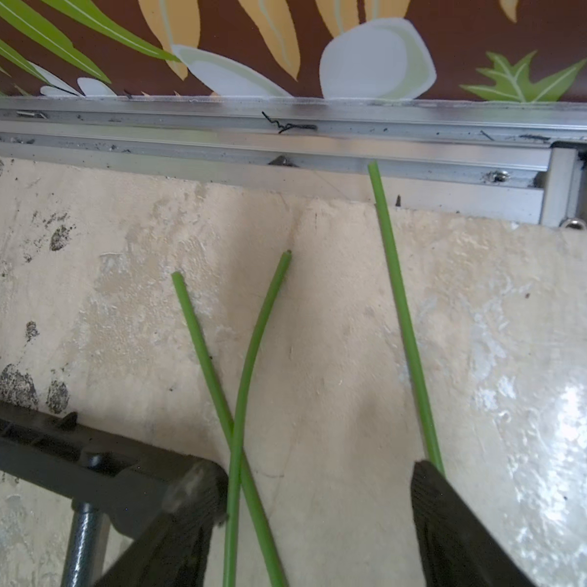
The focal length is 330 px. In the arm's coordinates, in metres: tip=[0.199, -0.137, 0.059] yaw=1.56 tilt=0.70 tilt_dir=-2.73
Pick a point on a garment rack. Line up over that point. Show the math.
Garment rack: at (48, 441)
Going straight down, the gripper lands at: (353, 437)
Error right in the image ~ -0.157 m
Error up in the image ~ -0.010 m
Image right, in the arm's axes = (cos(yaw), sin(yaw)) = (cos(1.56), sin(1.56)) = (0.011, 1.000)
Image up, in the arm's axes = (-sin(yaw), cos(yaw)) = (-1.000, 0.011)
Move = error right * image right + error up * image up = -0.157 * (0.011, 1.000) + (-0.010) * (-1.000, 0.011) = (0.008, -0.157) m
New position = tip + move = (0.199, -0.137) + (0.008, -0.157) = (0.207, -0.294) m
Distance to move = sqrt(0.008**2 + (-0.157)**2) = 0.157 m
Lined up before moving (within 0.02 m)? 0.157 >= 0.02, so no
